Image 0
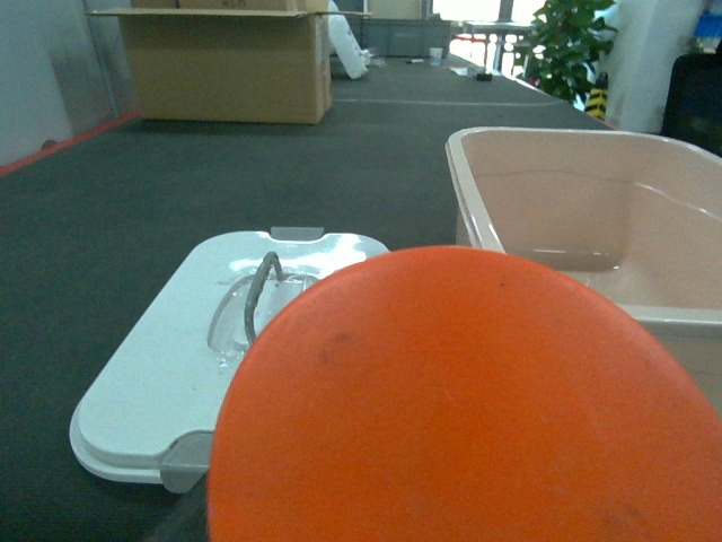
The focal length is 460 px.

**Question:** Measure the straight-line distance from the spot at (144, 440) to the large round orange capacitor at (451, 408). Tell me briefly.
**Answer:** Straight line: 29.9 centimeters.

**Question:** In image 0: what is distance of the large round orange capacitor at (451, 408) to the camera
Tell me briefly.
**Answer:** Looks like 6.8 centimeters.

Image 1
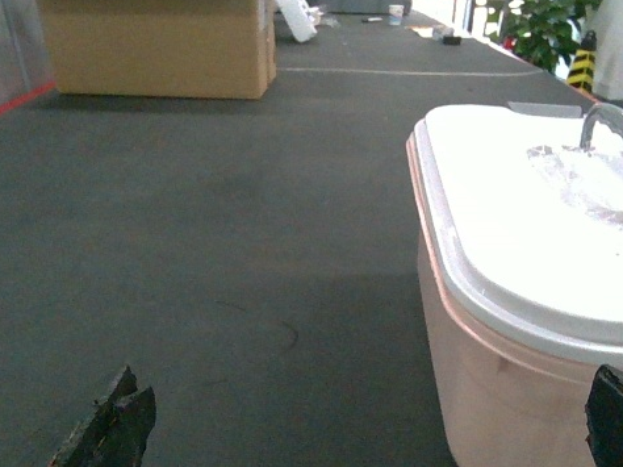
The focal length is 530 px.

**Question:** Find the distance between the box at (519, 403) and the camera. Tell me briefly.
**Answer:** Depth: 24.5 centimeters.

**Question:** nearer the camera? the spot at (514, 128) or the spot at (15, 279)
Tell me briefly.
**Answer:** It looks like the spot at (514, 128) is nearer.

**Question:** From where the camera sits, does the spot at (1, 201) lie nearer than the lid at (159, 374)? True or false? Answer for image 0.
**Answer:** False

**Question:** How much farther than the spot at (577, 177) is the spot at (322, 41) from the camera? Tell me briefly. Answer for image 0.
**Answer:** 65.4 centimeters farther.

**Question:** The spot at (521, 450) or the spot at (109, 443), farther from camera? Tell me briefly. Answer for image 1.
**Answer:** I think the spot at (521, 450).

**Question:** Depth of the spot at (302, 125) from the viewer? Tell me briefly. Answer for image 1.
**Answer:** It's roughly 102.0 centimeters from the lens.

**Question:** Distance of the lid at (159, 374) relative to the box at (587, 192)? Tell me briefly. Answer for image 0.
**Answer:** 45.0 centimeters

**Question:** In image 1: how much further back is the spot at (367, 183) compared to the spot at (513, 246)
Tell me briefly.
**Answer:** Just about 50.8 centimeters.

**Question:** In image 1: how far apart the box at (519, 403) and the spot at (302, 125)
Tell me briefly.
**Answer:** 83.3 centimeters

